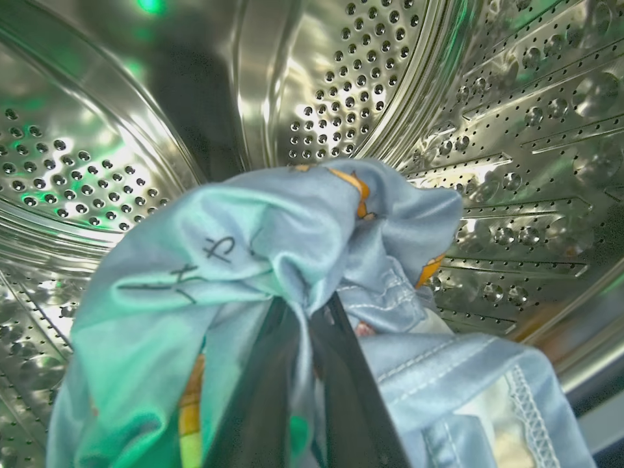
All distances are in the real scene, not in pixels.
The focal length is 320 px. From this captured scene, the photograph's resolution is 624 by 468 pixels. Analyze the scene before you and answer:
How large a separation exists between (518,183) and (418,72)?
0.141 metres

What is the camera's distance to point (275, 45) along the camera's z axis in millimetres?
257

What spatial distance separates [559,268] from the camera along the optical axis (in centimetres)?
21.1

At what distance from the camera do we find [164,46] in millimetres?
233

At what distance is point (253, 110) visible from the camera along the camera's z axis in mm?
285

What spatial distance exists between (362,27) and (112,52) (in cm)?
20.0

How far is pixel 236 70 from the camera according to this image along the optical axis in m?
0.257

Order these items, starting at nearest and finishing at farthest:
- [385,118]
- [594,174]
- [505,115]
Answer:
1. [594,174]
2. [505,115]
3. [385,118]

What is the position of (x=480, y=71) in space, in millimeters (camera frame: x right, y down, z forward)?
(144, -140, 266)

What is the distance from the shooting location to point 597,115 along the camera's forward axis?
0.651 feet

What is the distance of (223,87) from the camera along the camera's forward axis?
261 millimetres

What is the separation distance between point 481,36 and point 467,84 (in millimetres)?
39

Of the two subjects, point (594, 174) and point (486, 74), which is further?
point (486, 74)

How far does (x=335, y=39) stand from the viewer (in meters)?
0.271

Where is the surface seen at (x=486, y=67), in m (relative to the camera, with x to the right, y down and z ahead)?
(0.147, -0.140, 0.261)

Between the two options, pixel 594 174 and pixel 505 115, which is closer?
pixel 594 174

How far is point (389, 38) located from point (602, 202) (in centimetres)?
21.0

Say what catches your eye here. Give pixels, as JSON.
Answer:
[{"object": "clothes", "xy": [264, 234]}, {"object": "steel perforated drum", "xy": [30, 130]}]
